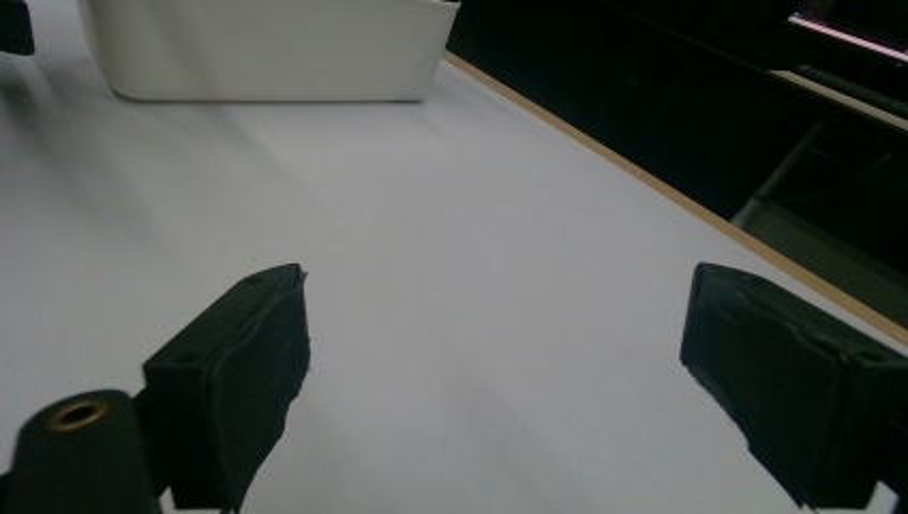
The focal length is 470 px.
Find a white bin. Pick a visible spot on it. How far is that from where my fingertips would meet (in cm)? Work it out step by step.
Where the fingertips would meet: at (489, 284), depth: about 11.2 cm
White bin: at (266, 50), depth: about 33.2 cm
Forward = object depth - fingertip depth = 33.2 - 11.2 = 22.0 cm
Right of the fingertips: about -14.2 cm
Down from the fingertips: about -15.5 cm
Straight-line distance = sqrt(forward^2 + right^2 + down^2) = sqrt(22.0^2 + (-14.2)^2 + (-15.5)^2) = 30.4 cm
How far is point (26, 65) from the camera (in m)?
0.304
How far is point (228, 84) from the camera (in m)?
0.332
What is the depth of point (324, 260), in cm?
24.4
